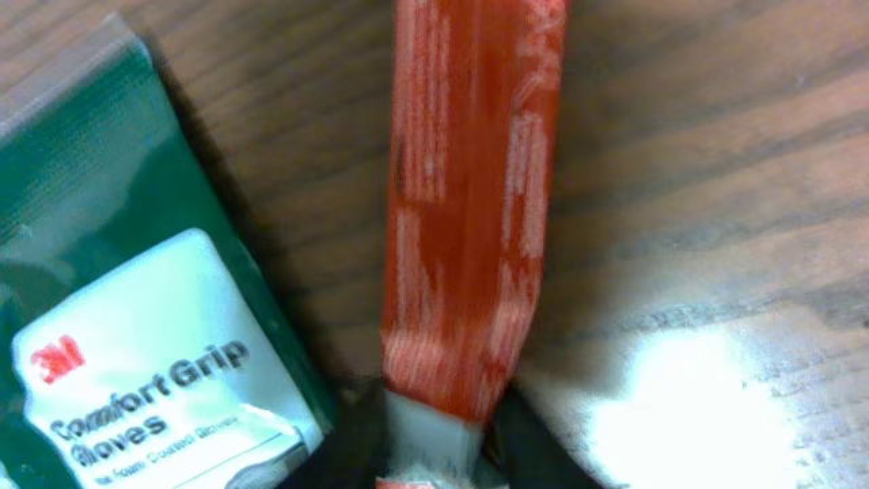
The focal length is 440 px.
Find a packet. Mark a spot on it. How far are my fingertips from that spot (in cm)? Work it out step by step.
Where the fingertips would meet: at (433, 401), depth ≈ 9.5 cm
Packet: at (478, 48), depth ≈ 6.8 cm
Ahead = object depth - fingertip depth = 6.8 - 9.5 = -2.7 cm
Right of the fingertips ≈ 0.7 cm
Down from the fingertips ≈ -6.4 cm
Straight-line distance = √(ahead² + right² + down²) = √((-2.7)² + 0.7² + (-6.4)²) = 7.0 cm
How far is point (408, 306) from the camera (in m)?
0.078
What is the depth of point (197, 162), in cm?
9.2
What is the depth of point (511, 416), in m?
0.075
